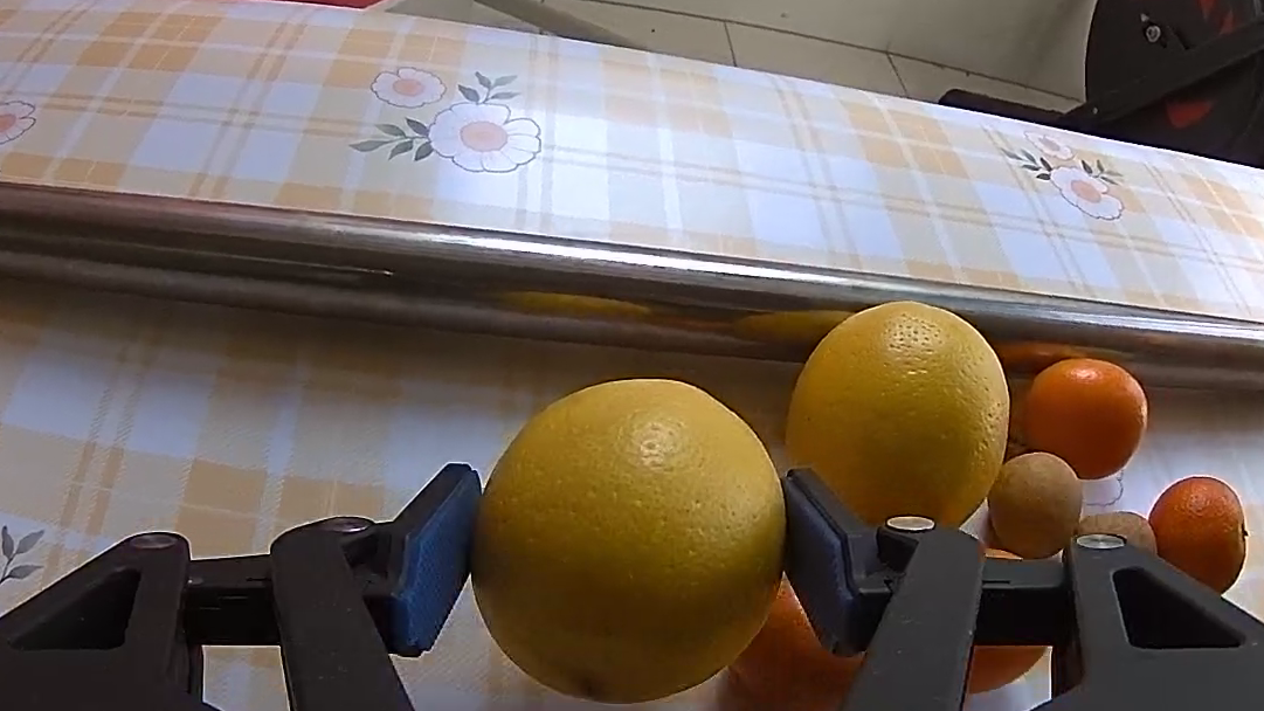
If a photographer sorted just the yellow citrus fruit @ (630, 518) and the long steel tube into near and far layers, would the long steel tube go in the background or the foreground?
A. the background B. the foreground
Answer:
A
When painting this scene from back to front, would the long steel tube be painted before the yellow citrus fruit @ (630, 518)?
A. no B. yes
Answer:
B
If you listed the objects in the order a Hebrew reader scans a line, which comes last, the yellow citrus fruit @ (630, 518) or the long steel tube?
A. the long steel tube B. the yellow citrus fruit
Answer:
A
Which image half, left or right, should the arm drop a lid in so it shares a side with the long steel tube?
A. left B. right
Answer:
A
